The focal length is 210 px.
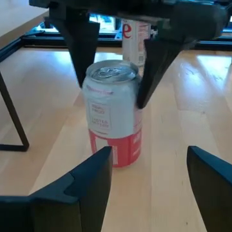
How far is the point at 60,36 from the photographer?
634 mm

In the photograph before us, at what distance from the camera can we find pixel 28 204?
1.42 inches

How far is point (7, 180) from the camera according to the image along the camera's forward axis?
0.259 m

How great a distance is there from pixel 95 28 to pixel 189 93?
0.799ft

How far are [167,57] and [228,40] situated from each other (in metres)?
0.530

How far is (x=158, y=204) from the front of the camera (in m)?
0.224

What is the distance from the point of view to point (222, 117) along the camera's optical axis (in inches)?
13.40

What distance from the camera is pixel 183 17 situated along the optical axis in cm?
14.4

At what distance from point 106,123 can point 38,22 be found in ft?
0.661

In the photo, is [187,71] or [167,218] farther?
[187,71]

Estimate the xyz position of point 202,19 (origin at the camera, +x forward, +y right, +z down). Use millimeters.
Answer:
(139, 59, -66)

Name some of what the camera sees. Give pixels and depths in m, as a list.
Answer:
- red-and-white can (111, 112): 0.202 m

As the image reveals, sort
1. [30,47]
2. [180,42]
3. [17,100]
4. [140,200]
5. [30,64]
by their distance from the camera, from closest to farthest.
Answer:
[180,42]
[140,200]
[17,100]
[30,64]
[30,47]

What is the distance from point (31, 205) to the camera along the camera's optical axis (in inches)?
1.43

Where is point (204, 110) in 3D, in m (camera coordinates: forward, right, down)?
(0.359, 0.157, -0.011)

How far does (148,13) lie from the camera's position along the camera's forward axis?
169 mm

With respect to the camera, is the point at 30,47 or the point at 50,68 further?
the point at 30,47

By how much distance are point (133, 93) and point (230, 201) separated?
0.474ft
